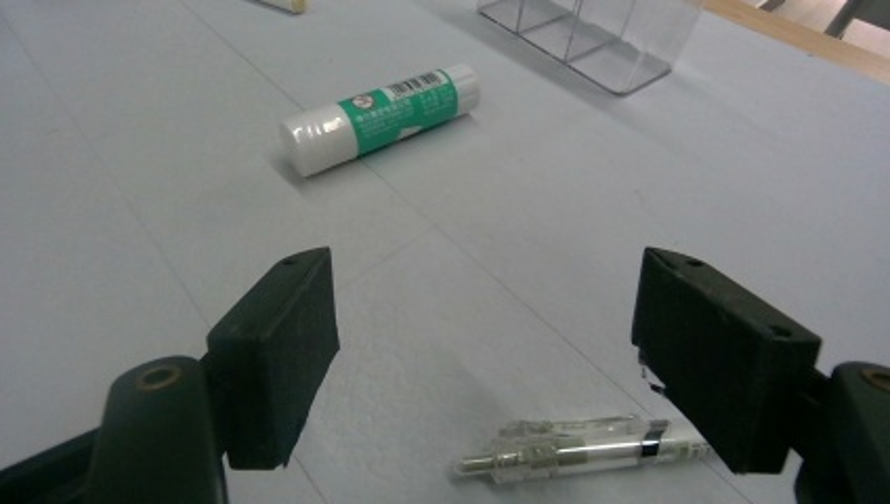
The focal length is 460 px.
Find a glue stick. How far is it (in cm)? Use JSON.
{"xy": [328, 135], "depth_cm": 19.4}
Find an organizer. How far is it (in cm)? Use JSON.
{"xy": [616, 38], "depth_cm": 27.2}
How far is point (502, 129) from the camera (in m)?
0.24
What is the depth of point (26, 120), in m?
0.22
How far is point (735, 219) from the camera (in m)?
0.21
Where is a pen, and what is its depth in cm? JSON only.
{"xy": [538, 450], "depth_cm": 13.2}
